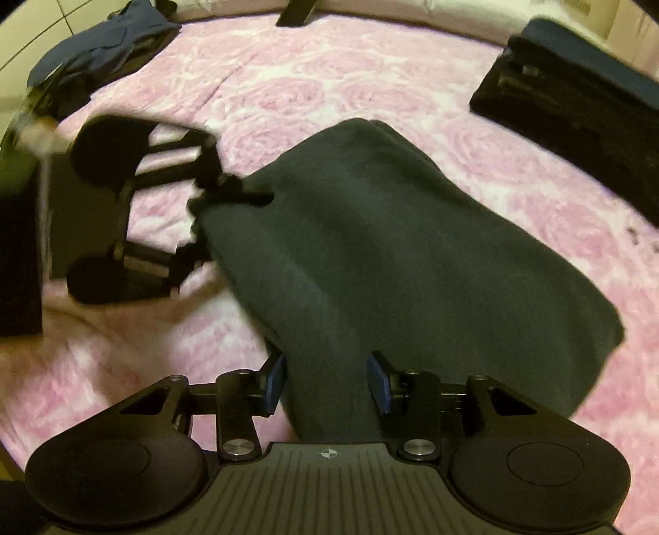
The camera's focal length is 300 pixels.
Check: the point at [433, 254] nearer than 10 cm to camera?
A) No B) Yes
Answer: A
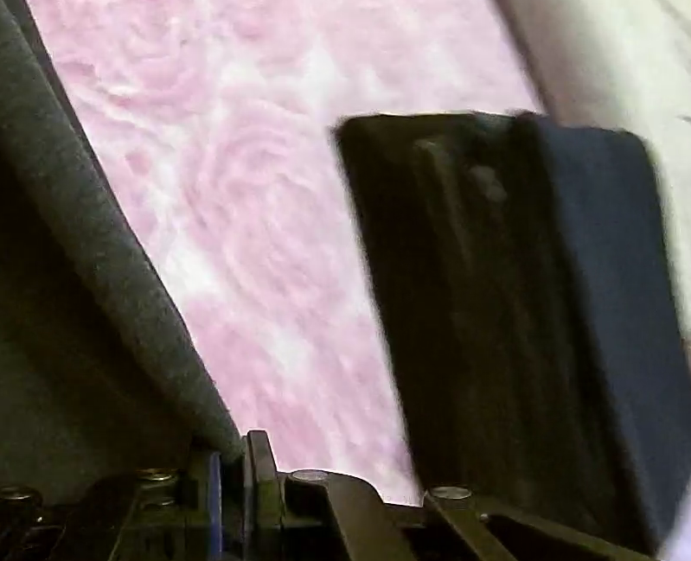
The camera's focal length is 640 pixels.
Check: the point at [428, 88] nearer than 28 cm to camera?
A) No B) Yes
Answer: A
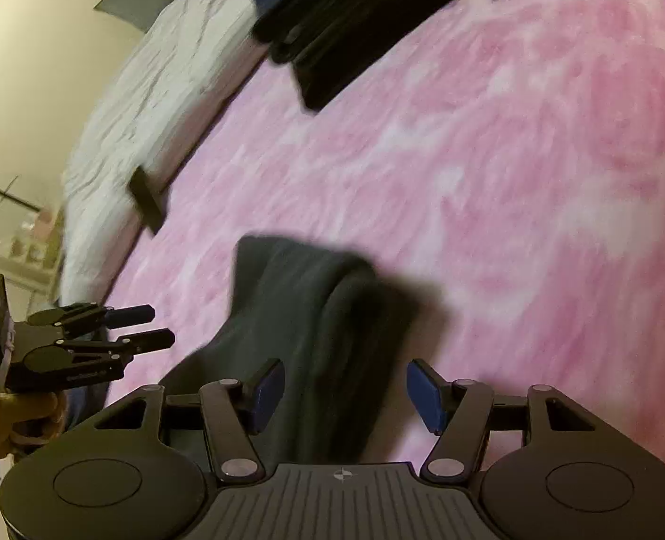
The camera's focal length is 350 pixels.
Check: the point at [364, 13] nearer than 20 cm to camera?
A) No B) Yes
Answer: A
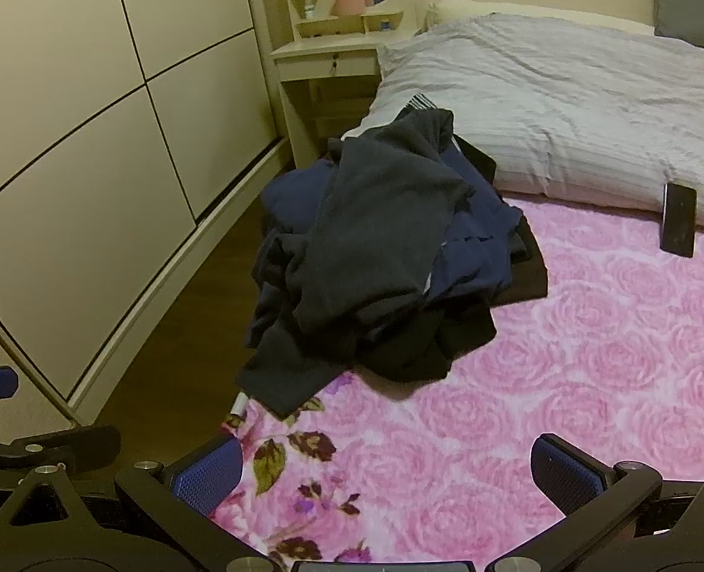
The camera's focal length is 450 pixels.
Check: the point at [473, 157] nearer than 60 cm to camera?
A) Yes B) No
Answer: B
